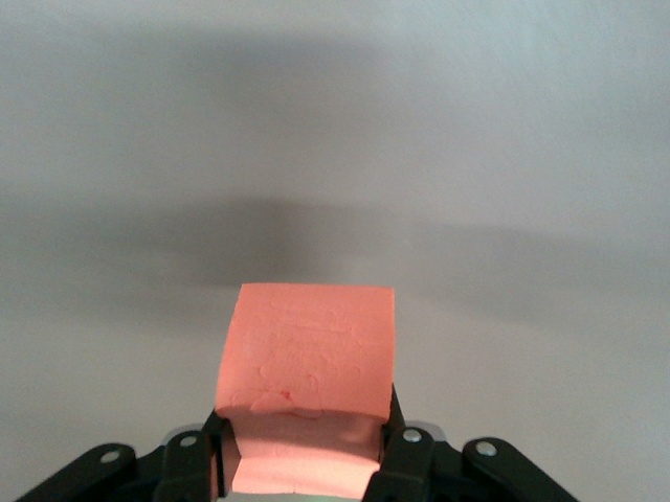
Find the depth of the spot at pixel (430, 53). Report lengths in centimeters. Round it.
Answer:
24 centimeters
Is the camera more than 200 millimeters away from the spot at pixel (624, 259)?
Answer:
yes
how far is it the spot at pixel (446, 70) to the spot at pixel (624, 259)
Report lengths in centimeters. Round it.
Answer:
19 centimeters
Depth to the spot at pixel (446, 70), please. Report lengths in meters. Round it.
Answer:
0.25 meters
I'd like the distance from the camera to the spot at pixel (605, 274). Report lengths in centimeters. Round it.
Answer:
30 centimeters
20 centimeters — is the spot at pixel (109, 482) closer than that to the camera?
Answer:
yes
